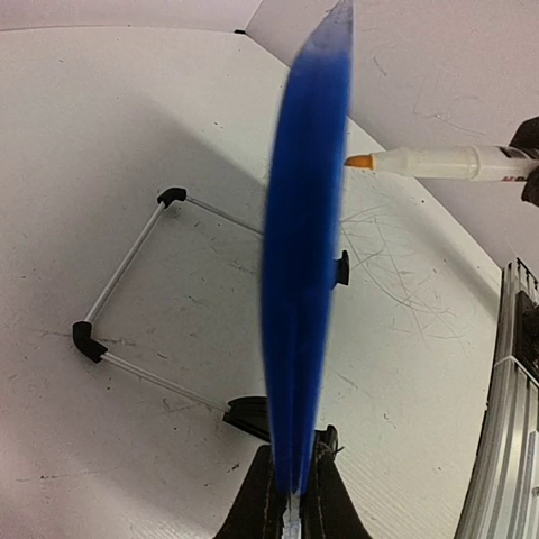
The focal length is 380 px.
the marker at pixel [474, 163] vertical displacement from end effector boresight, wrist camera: 0.072 metres up.
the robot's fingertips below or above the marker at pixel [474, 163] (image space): Below.
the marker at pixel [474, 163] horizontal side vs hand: Right.
